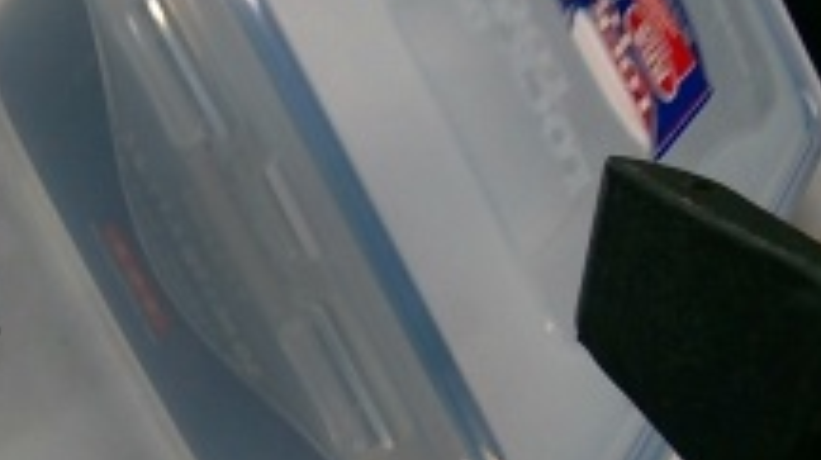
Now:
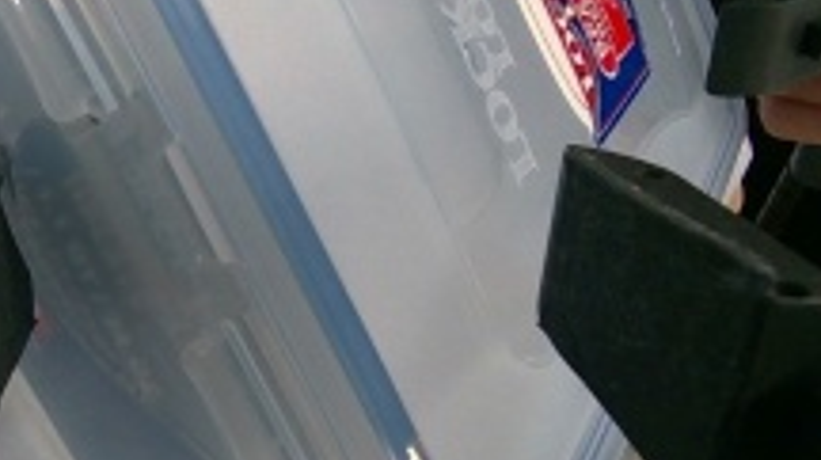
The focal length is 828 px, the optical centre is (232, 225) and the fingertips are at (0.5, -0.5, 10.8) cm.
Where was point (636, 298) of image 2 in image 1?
[689, 313]
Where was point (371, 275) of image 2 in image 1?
[437, 271]
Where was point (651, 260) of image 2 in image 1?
[707, 275]
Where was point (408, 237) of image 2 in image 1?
[470, 240]
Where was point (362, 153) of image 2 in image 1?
[429, 168]
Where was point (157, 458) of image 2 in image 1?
[260, 432]
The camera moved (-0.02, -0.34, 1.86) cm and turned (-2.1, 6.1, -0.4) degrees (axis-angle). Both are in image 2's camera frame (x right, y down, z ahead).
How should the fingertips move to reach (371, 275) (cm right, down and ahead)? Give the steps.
In image 1: (437, 271)
Lens distortion: small
With the camera's turn undone = (437, 271) rotated by (2.1, -6.1, 0.4) degrees = (345, 241)
Shift in y = 241 - 275 = -34 px
Pixels from centre = 241 - 225 = 16 px
Depth = (focal length * move down - pixels from centre * move ahead) / shift = (828 * (-0.34) - 16 * 1.86) / (-34) = (-281.52 - 29.76) / (-34) = -311.28 / (-34) = 9.2 cm
Right of the camera = (x - centre x) * depth / focal length = (371 - 232) * 9.2 / 828 = 1.5 cm
Down from the camera = (y - centre y) * depth / focal length = (275 - 225) * 9.2 / 828 = 0.6 cm
From the fingertips = (right, down, depth) - fingertips = (1.5, 0.6, 9.2) - (0.5, -0.5, 10.8) = (1.0, 1.1, -1.6) cm
Is that point where the fingertips would close? yes
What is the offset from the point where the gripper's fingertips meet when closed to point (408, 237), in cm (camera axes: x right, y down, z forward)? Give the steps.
In image 1: (470, 240)
Lens distortion: small
With the camera's turn undone = (470, 240) rotated by (2.1, -6.1, 0.4) degrees = (377, 211)
Shift in x = 377 - 408 = -31 px
Pixels from centre = 377 - 232 = 145 px
Depth = (focal length * move right - pixels from centre * move ahead) / shift = (828 * (-0.02) - 145 * 1.86) / (-31) = (-16.56 - 269.7) / (-31) = -286.26 / (-31) = 9.2 cm
Right of the camera = (x - centre x) * depth / focal length = (408 - 232) * 9.2 / 828 = 2.0 cm
Down from the camera = (y - centre y) * depth / focal length = (237 - 225) * 9.2 / 828 = 0.1 cm
From the fingertips = (right, down, depth) - fingertips = (2.0, 0.1, 9.2) - (0.5, -0.5, 10.8) = (1.5, 0.6, -1.6) cm
Is that point where the fingertips would close? yes
